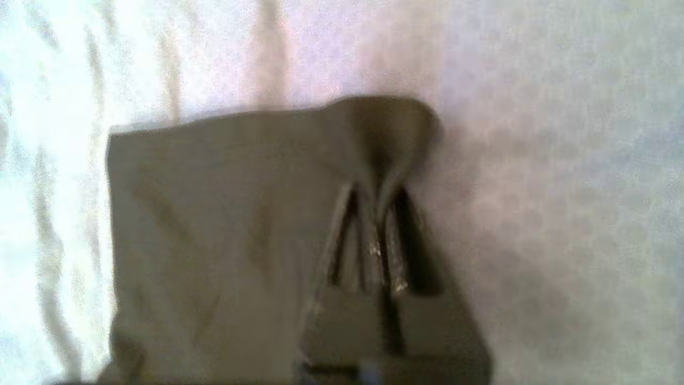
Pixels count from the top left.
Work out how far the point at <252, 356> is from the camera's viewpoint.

The depth is 0.141m.

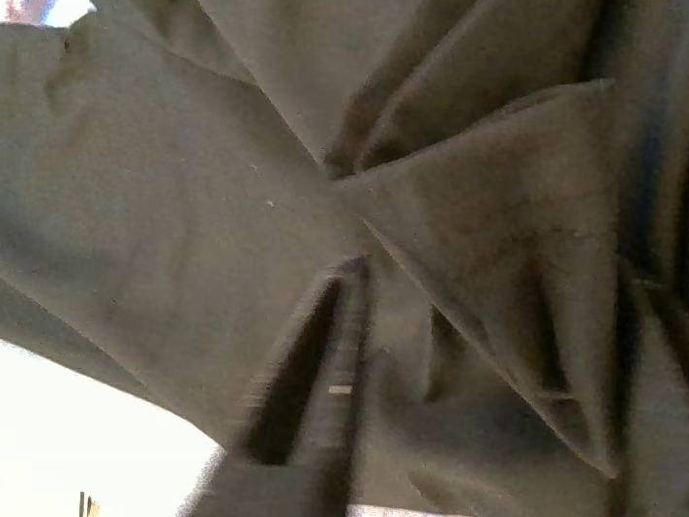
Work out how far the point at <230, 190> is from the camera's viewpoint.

The depth is 0.169m.

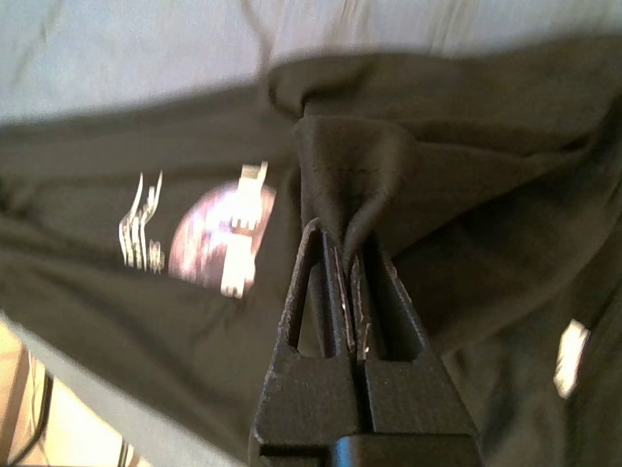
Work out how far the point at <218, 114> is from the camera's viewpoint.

The depth is 0.304m.

